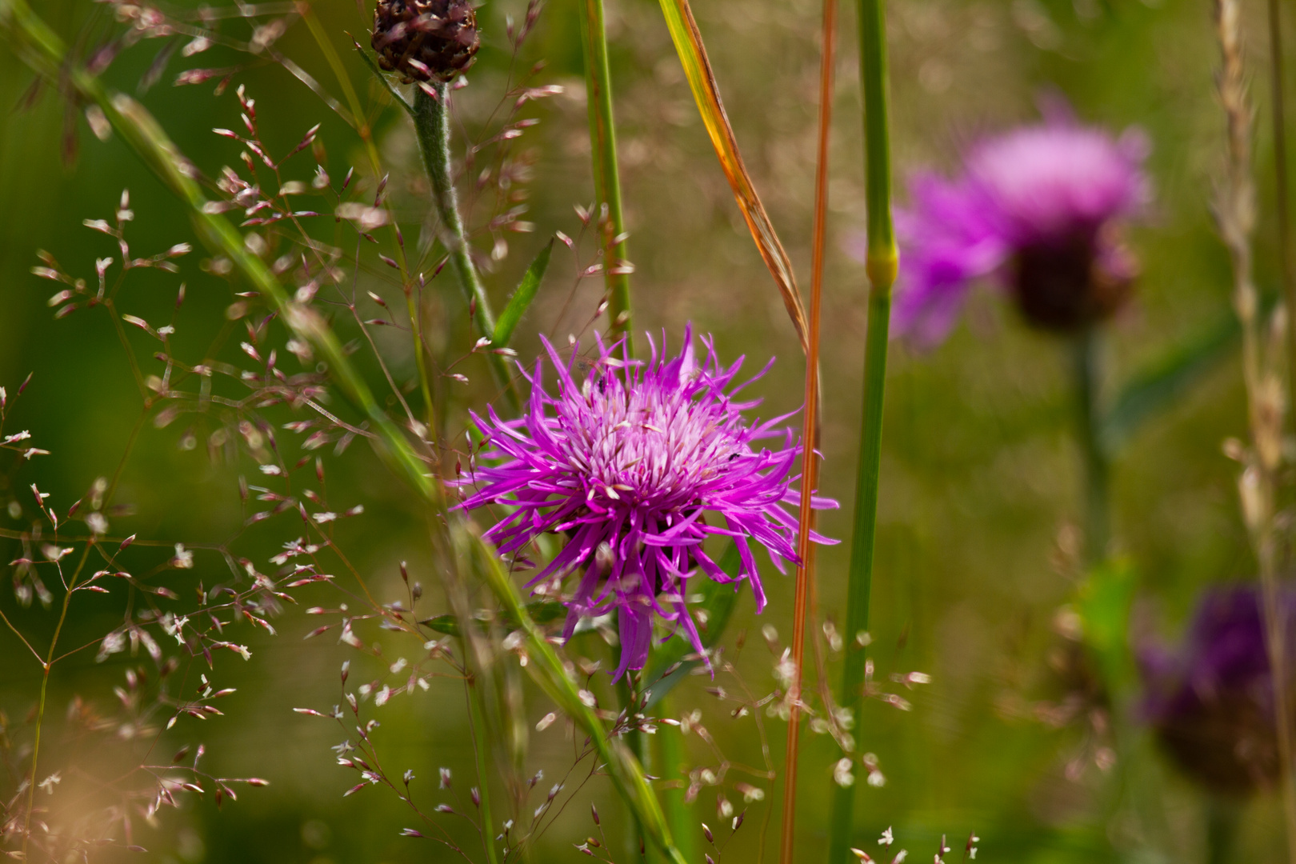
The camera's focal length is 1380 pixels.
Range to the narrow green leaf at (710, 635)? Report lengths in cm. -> 17.4
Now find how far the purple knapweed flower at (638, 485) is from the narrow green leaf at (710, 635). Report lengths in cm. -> 2.2
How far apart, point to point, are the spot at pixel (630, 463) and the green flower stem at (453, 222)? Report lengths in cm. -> 3.6
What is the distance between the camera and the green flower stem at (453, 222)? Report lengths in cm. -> 16.4
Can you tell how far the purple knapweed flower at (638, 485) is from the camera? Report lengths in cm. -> 16.9
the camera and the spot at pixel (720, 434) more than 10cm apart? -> Yes
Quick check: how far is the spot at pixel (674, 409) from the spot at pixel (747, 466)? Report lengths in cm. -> 1.2
